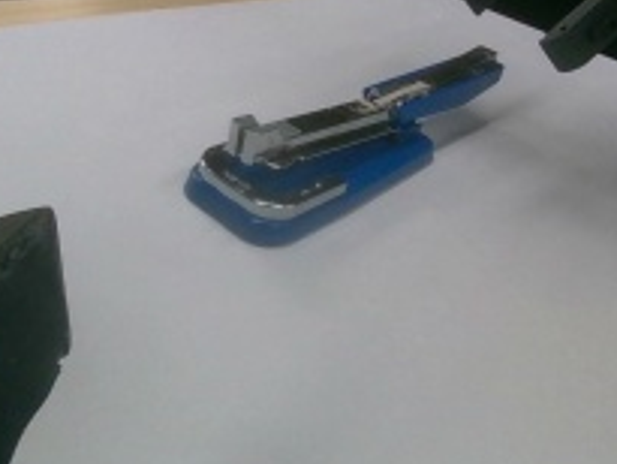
What is the distance between the camera and the stapler at [329, 152]? Tell me briefly. Answer: 11 in, roughly.
Which is closer to the camera if you compare point [218, 1] and point [440, 230]? Tell me briefly. Answer: That would be point [440, 230].
what is distance between point [94, 308] and the stapler at [329, 152]
Tell me briefly. Answer: Best guess: 5 in.
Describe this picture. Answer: An opened blue stapler with metal parts lies on a white surface, with dark gripper parts at the edges of the view.
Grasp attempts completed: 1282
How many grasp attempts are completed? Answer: 1282 grasp attempts
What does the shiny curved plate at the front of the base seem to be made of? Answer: It seems to be made of polished metal.
